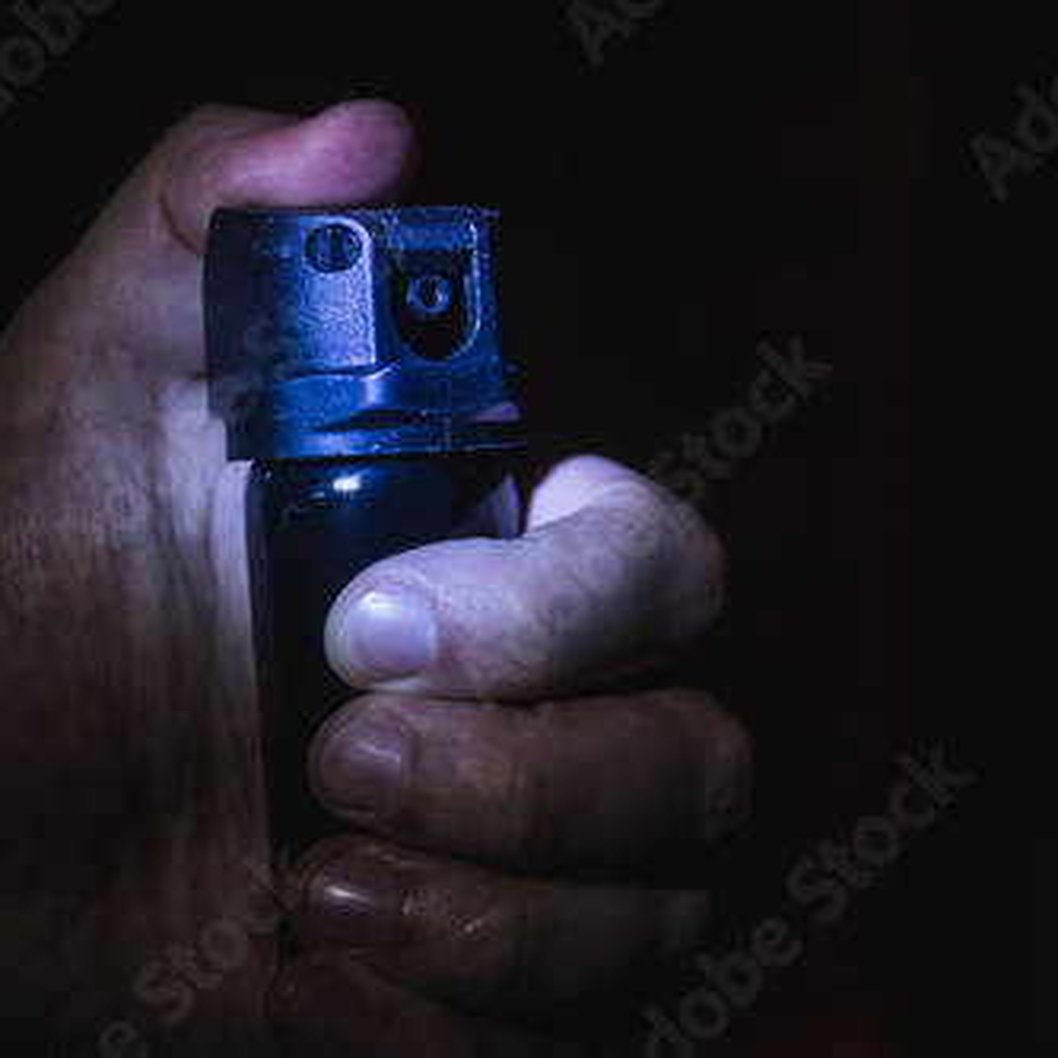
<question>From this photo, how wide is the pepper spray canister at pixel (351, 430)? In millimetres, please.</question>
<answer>That'd be about 36 millimetres.</answer>
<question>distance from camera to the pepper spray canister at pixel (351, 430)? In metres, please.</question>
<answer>Close to 0.14 metres.</answer>
